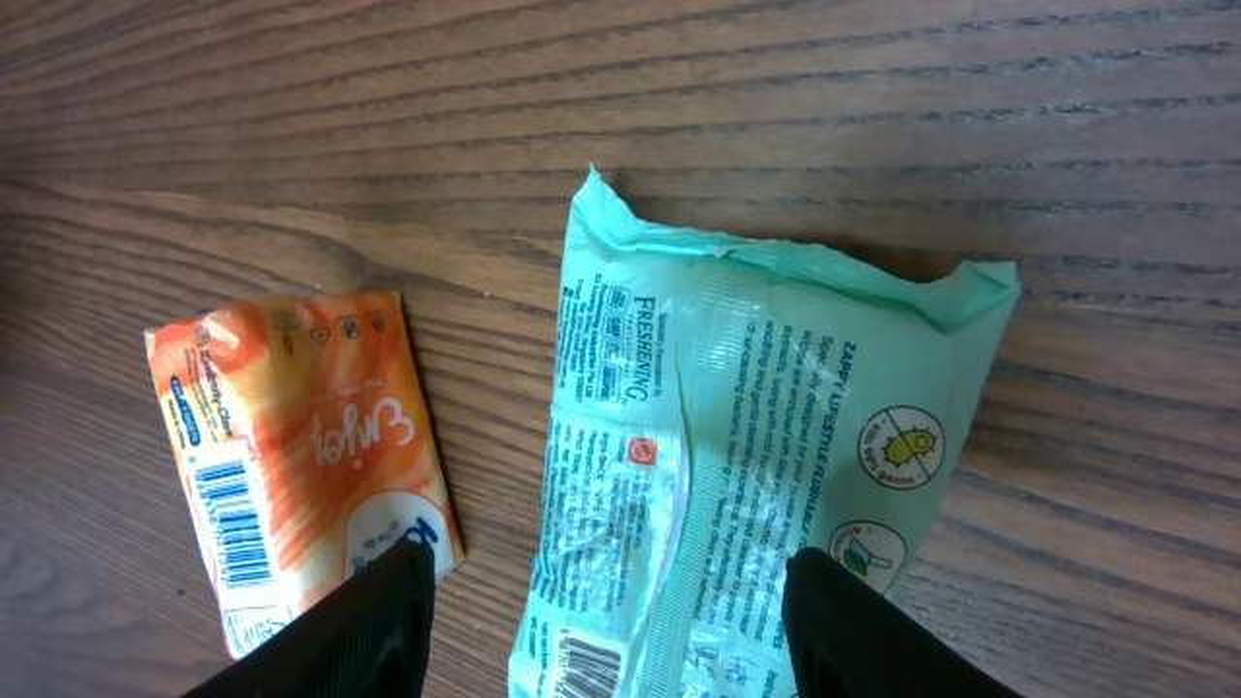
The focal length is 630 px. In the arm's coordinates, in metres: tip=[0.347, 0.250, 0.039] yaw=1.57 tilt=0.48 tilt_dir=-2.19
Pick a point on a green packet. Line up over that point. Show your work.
Green packet: at (772, 369)
Where the gripper would land: (670, 510)
Offset right in the image: about 0.019 m
Offset up in the image: about 0.030 m
Image right, in the arm's axes = (cos(yaw), sin(yaw)) = (cos(1.57), sin(1.57)) = (0.001, 1.000)
Image up, in the arm's axes = (-sin(yaw), cos(yaw)) = (-1.000, 0.001)
Move = offset right * image right + offset up * image up = 0.019 * (0.001, 1.000) + 0.030 * (-1.000, 0.001) = (-0.030, 0.019) m
Target = tip + move = (0.347, 0.250) + (-0.030, 0.019) = (0.317, 0.269) m
Length of the move = sqrt((-0.030)^2 + 0.019^2) = 0.036 m
Lined up already (within 0.02 m)? 0.036 >= 0.02, so no
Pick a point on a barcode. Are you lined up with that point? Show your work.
Barcode: at (222, 483)
Where the gripper would land: (670, 510)
Offset right in the image: about -0.084 m
Offset up in the image: about 0.002 m
Image right, in the arm's axes = (cos(yaw), sin(yaw)) = (cos(1.57), sin(1.57)) = (0.001, 1.000)
Image up, in the arm's axes = (-sin(yaw), cos(yaw)) = (-1.000, 0.001)
Move = offset right * image right + offset up * image up = -0.084 * (0.001, 1.000) + 0.002 * (-1.000, 0.001) = (-0.002, -0.084) m
Target = tip + move = (0.347, 0.250) + (-0.002, -0.084) = (0.345, 0.166) m
Length of the move = sqrt((-0.002)^2 + (-0.084)^2) = 0.084 m
Lined up (within 0.02 m)? 0.084 >= 0.02, so no
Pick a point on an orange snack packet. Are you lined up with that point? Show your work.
Orange snack packet: at (282, 371)
Where the gripper would land: (670, 510)
Offset right in the image: about -0.079 m
Offset up in the image: about 0.023 m
Image right, in the arm's axes = (cos(yaw), sin(yaw)) = (cos(1.57), sin(1.57)) = (0.001, 1.000)
Image up, in the arm's axes = (-sin(yaw), cos(yaw)) = (-1.000, 0.001)
Move = offset right * image right + offset up * image up = -0.079 * (0.001, 1.000) + 0.023 * (-1.000, 0.001) = (-0.023, -0.079) m
Target = tip + move = (0.347, 0.250) + (-0.023, -0.079) = (0.324, 0.171) m
Length of the move = sqrt((-0.023)^2 + (-0.079)^2) = 0.082 m
Lined up (within 0.02 m)? 0.082 >= 0.02, so no
